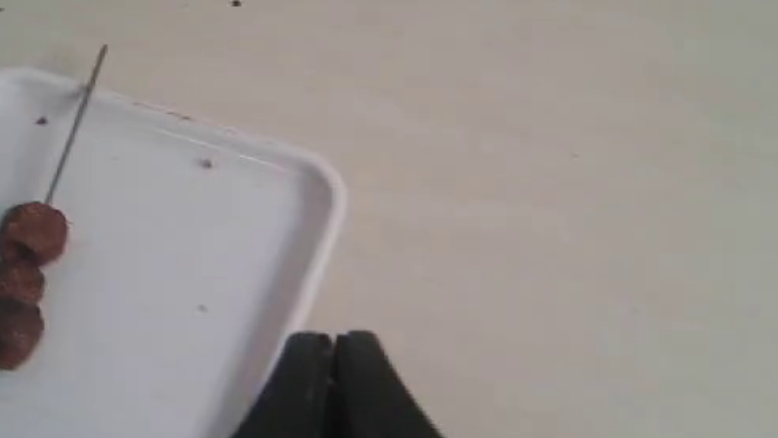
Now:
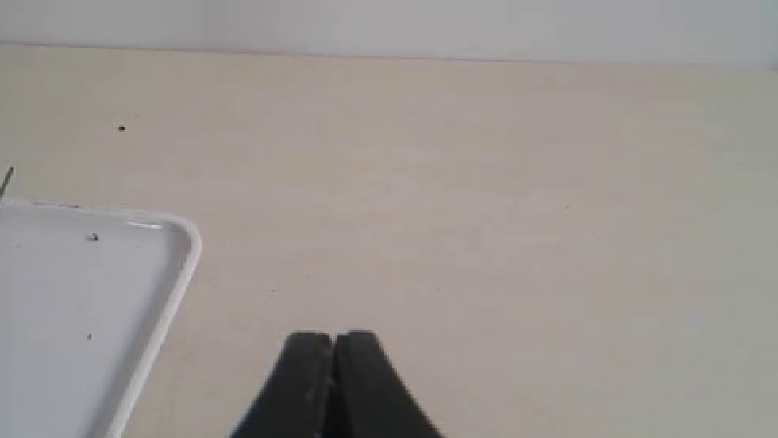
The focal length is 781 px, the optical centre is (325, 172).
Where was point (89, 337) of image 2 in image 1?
[204, 310]
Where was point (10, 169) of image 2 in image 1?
[102, 48]
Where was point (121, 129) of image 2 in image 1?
[235, 5]
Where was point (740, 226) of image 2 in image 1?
out of view
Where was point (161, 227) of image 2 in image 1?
[294, 167]
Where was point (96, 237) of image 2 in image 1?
[208, 163]
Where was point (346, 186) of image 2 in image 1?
[519, 143]
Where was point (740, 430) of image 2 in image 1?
out of view
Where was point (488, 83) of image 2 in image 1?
[692, 21]
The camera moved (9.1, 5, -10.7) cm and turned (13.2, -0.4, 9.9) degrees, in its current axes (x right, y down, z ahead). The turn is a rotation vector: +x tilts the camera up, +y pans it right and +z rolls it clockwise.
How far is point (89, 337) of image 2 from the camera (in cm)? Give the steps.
In image 1: (204, 310)
Lens distortion: small
Without the rotation = (204, 310) rotated by (-13.2, 0.4, -9.9) degrees = (244, 526)
Disparity in y = 526 - 337 = 189 px
Pixels from centre = 526 - 172 = 354 px
Depth = (focal length * move down - pixels from centre * move ahead) / disparity = (781 * 5 - 354 * (-10.7)) / 189 = (3905 - (-3787.8)) / 189 = 7692.8 / 189 = 40.7 cm
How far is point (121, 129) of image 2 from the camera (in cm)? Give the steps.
In image 1: (235, 5)
Lens distortion: small
Without the rotation = (235, 5) rotated by (-13.2, 0.4, -9.9) degrees = (231, 204)
Disparity in x = 231 - 121 = 110 px
Pixels from centre = 231 - 325 = -94 px
Depth = (focal length * move right - pixels from centre * move ahead) / disparity = (781 * 9.1 - (-94) * (-10.7)) / 110 = (7107.1 - 1005.8) / 110 = 6101.3 / 110 = 55.5 cm
